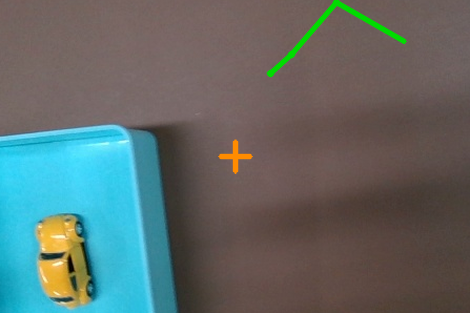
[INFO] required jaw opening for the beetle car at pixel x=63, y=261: 2 in.
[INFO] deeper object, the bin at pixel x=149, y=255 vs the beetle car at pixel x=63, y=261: The beetle car.
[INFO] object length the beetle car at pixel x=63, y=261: 4 in.
